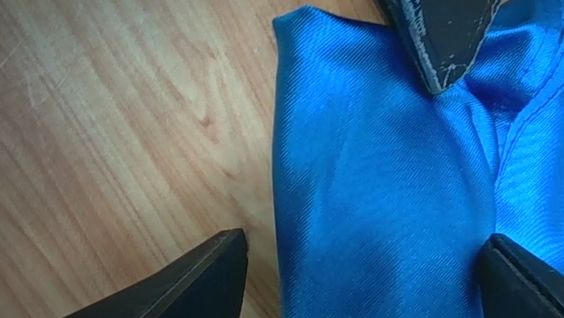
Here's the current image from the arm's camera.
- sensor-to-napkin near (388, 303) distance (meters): 0.15
